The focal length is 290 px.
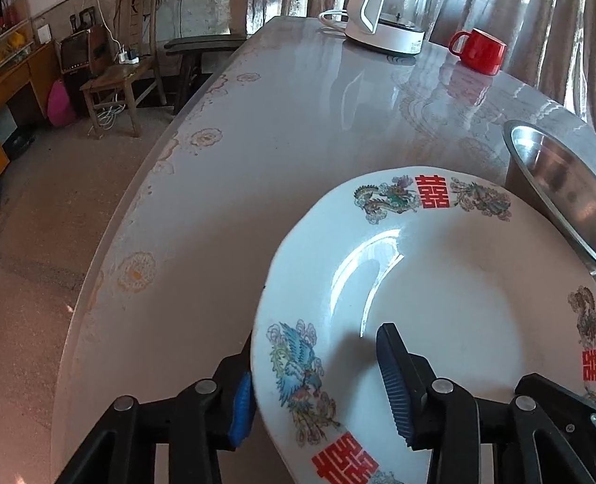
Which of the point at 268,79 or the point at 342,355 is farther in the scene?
the point at 268,79

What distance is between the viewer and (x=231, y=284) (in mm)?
143

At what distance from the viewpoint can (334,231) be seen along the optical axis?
0.131m

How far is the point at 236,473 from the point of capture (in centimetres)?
9.2

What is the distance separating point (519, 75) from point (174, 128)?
1.840 meters

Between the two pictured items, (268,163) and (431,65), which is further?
(431,65)

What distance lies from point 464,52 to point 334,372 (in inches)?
24.66

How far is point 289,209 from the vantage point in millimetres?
173

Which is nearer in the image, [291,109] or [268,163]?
[268,163]

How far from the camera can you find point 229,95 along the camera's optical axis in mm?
253

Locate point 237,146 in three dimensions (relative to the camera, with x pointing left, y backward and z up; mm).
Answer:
(46, -205, 71)

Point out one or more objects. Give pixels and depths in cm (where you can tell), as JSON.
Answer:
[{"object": "large white plate", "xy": [458, 294], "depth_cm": 13.6}, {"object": "steel bowl", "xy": [575, 205]}, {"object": "red mug", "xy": [479, 50], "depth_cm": 39.0}, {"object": "glass kettle", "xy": [387, 8]}]

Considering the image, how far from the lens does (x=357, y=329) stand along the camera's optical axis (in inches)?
4.82

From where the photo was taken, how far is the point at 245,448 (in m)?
0.099

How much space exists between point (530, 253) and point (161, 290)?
8.35 inches

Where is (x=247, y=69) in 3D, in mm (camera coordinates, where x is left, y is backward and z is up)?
(63, -294, 204)

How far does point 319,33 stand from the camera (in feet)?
1.359

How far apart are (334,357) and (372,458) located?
0.046 m
